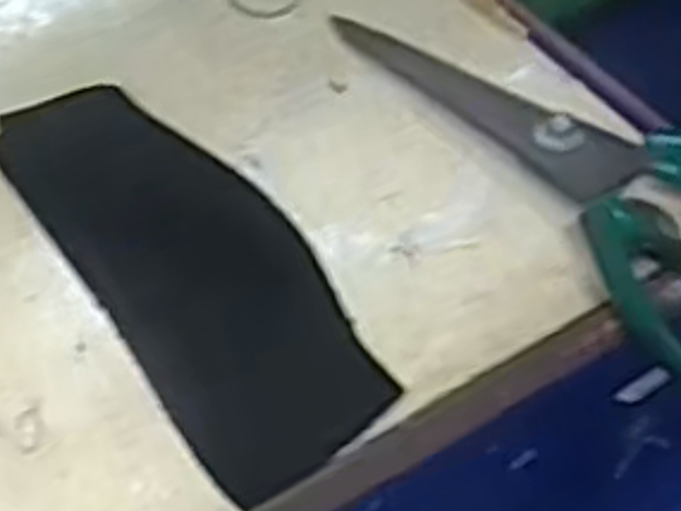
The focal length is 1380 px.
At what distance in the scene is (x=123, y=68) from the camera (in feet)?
1.559

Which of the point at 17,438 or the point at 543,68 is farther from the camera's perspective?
the point at 543,68

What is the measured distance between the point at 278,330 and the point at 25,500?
0.090 m

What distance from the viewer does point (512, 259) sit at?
43.2 centimetres

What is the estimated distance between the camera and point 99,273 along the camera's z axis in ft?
1.390

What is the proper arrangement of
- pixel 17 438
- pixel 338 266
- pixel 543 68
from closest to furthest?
pixel 17 438
pixel 338 266
pixel 543 68

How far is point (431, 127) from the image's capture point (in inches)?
18.31

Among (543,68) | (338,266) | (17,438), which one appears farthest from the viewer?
(543,68)

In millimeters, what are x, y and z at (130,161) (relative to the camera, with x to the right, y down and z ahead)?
(-69, -31, 449)

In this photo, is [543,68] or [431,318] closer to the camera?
[431,318]

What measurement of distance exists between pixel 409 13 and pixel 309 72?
0.046m

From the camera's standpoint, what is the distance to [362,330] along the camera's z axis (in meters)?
0.412

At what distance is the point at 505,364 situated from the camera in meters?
0.405

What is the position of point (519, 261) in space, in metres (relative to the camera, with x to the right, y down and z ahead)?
(0.054, 0.002, 0.430)

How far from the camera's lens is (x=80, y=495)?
37.3cm

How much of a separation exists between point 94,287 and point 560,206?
14.9 centimetres

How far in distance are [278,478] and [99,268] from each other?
0.307 ft

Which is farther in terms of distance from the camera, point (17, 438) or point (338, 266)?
point (338, 266)

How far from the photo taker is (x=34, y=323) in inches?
16.08

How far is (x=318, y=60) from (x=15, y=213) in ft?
0.401

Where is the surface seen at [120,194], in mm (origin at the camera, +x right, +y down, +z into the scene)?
(-71, -20, 441)

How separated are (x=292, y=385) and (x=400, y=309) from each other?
1.68 inches

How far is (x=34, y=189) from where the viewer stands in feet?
1.448
